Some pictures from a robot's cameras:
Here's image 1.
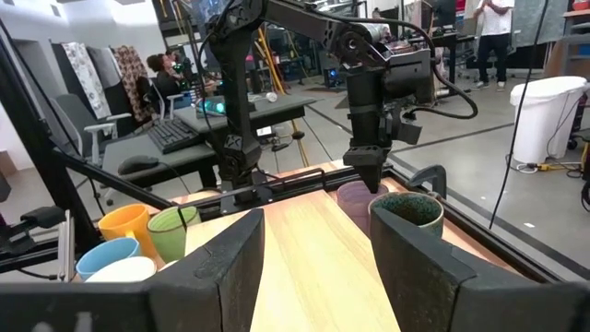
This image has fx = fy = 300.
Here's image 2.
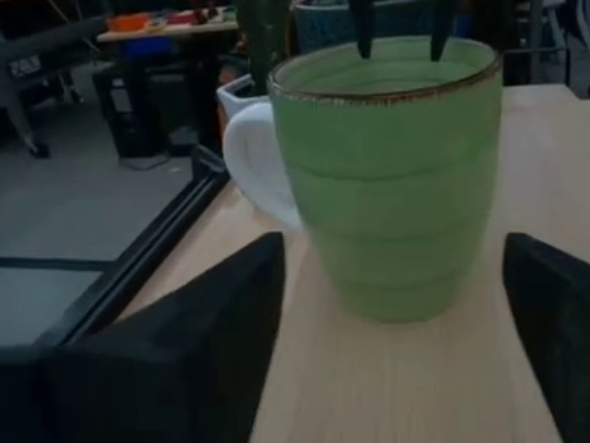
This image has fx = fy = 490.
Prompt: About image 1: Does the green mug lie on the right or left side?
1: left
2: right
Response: 1

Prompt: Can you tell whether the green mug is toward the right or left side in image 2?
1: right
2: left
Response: 1

